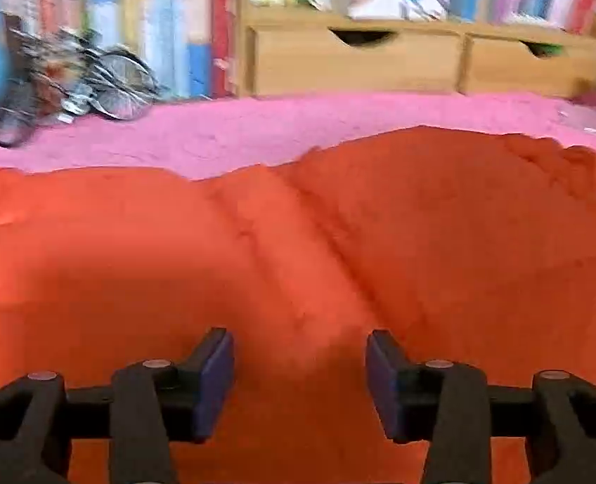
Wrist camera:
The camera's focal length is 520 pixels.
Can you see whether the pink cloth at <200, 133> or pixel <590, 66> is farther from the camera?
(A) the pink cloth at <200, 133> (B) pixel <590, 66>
B
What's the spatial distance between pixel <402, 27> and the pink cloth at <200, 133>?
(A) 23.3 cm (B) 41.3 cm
A
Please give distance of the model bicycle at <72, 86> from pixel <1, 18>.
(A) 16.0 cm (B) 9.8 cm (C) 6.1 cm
B
